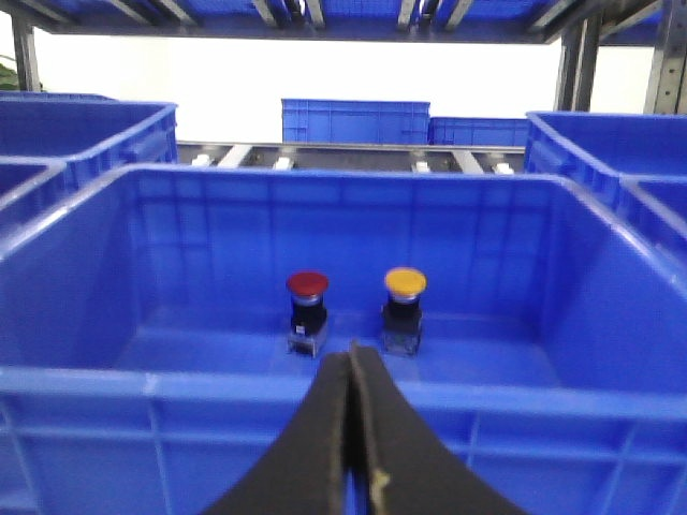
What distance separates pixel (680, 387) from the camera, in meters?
0.303 meters.
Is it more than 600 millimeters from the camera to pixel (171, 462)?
No.
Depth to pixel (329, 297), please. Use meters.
0.561 meters.
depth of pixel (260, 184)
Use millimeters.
511 millimeters.
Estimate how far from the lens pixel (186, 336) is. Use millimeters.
529 millimeters.
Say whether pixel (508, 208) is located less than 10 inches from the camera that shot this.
No.
